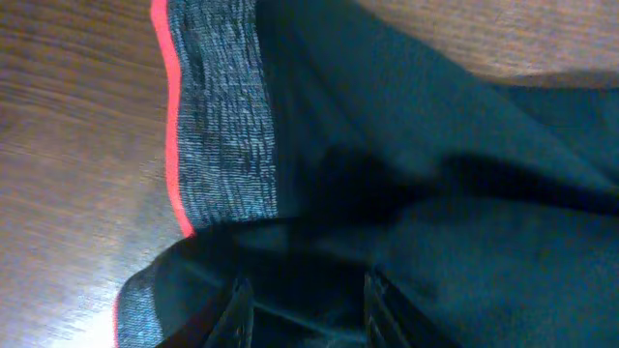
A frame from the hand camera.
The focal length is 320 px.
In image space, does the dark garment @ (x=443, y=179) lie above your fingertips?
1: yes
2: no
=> 1
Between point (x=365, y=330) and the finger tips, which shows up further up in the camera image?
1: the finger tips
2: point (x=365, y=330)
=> 1
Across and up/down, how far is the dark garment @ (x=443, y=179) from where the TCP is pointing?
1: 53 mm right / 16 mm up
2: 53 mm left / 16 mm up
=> 1
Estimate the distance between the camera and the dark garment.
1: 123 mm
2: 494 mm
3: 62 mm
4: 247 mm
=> 1
